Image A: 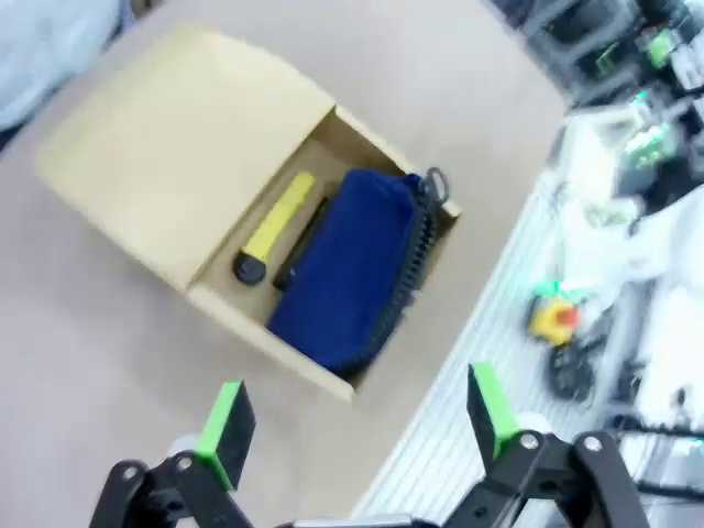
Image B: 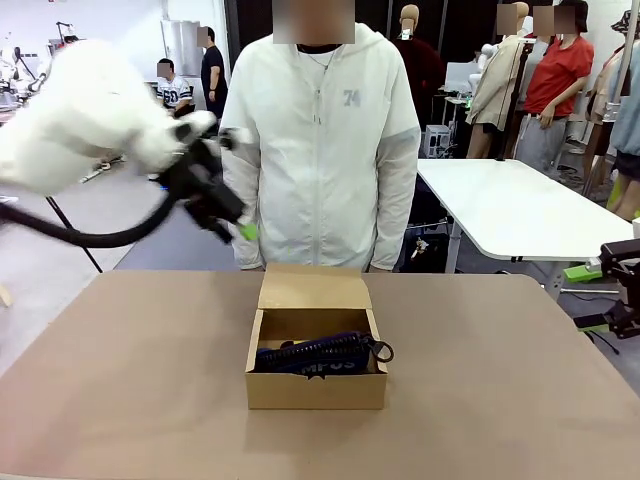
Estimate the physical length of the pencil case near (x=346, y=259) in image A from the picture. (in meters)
approximately 0.207 m

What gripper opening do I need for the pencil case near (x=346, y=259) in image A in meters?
approximately 0.112 m

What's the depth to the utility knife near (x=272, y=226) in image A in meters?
approximately 0.421 m

